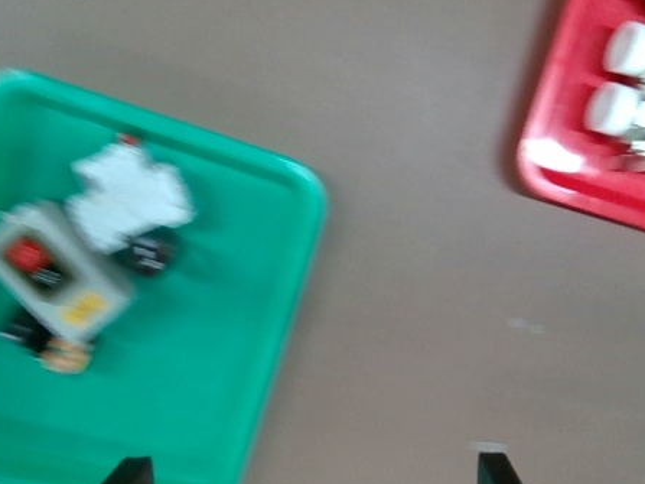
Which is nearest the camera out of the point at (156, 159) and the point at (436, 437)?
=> I'd say the point at (156, 159).
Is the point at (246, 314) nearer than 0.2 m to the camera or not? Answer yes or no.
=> No.
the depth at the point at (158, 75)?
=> 0.443 m from the camera.
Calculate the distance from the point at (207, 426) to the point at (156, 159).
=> approx 0.236 m
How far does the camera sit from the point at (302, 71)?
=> Close to 0.452 m.
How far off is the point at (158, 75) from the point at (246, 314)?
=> Roughly 0.204 m.
